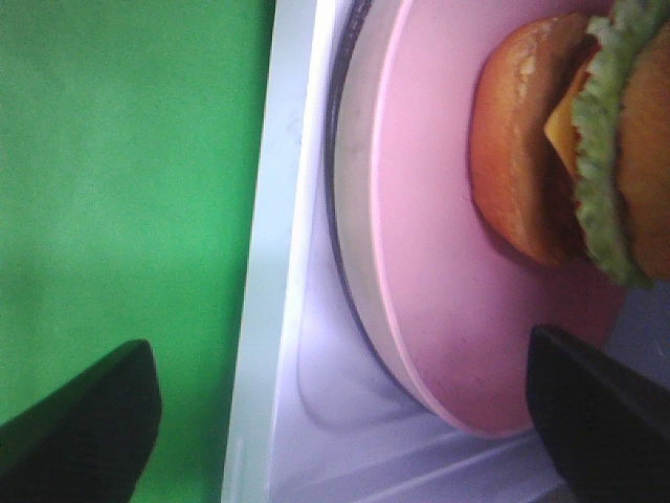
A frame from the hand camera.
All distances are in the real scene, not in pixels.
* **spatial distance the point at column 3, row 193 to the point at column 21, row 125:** 2 cm
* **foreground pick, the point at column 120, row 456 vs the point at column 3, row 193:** the point at column 120, row 456
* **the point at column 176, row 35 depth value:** 19 cm
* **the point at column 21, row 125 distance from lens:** 16 cm
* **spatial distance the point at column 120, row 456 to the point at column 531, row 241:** 17 cm
